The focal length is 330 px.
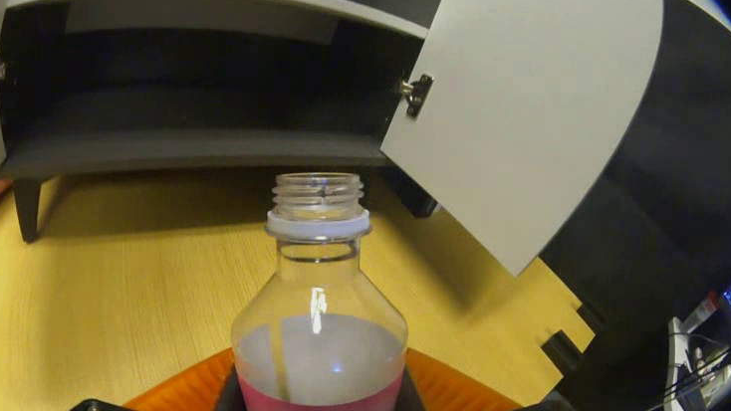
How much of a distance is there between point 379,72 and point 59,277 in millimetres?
482

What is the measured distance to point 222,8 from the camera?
36.3 centimetres

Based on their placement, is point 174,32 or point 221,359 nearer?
point 221,359

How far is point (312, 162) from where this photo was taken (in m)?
0.33

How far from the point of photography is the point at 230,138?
294 millimetres

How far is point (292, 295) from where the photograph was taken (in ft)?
0.30

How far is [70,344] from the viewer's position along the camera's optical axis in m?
0.15

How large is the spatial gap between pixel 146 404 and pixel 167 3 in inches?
20.61

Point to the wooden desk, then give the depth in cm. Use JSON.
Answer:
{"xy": [112, 281], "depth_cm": 22.5}

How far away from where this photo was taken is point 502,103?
26.5 cm

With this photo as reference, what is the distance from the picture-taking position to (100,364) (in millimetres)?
158

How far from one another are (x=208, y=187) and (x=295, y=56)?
30.3cm

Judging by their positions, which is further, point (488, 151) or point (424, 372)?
point (488, 151)

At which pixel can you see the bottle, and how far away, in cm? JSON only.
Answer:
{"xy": [319, 371], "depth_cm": 8.0}

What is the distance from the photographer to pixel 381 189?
536mm

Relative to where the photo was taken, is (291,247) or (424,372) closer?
(291,247)

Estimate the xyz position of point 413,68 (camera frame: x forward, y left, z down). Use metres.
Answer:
(0.352, -0.063, -0.189)

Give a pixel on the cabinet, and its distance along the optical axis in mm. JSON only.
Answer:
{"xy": [202, 3], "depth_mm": 338}

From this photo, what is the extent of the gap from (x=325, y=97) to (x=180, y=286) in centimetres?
41.1

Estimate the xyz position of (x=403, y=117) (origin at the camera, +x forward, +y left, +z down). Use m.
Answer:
(0.358, -0.047, -0.116)
